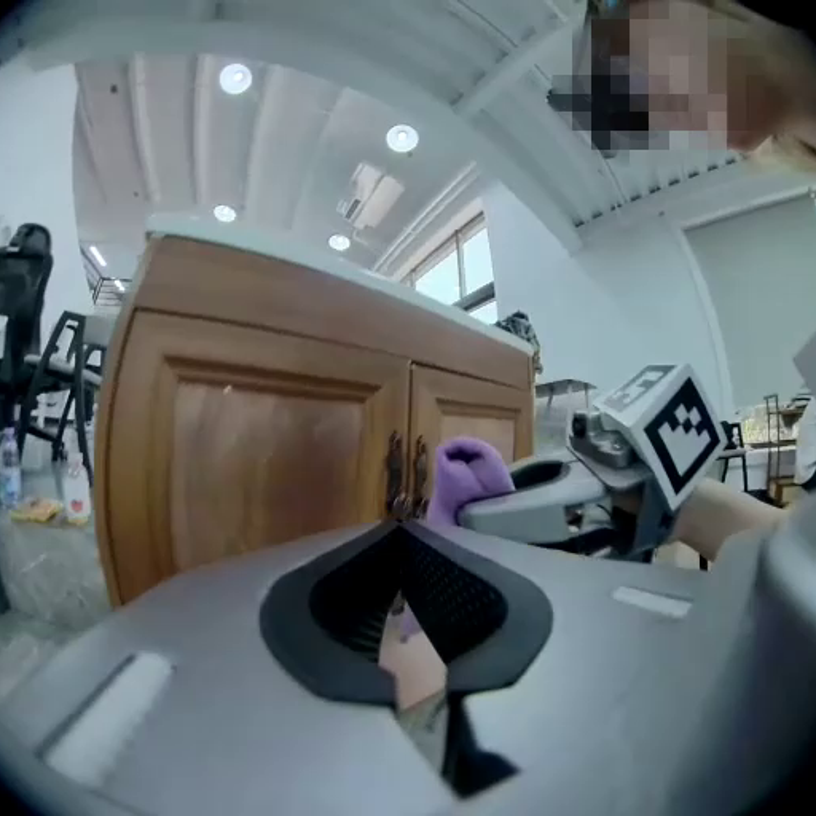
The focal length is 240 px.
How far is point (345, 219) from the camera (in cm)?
453.0
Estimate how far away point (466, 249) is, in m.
4.205
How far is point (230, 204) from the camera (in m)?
3.620
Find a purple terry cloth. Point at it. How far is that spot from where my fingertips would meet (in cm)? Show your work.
Where the fingertips would meet: pixel (415, 511), depth ≈ 11.0 cm
Purple terry cloth: pixel (472, 472), depth ≈ 16.5 cm
Ahead = object depth - fingertip depth = 16.5 - 11.0 = 5.5 cm
Right of the fingertips ≈ 4.5 cm
Down from the fingertips ≈ -0.1 cm
Total distance = √(ahead² + right² + down²) = √(5.5² + 4.5² + (-0.1)²) = 7.1 cm
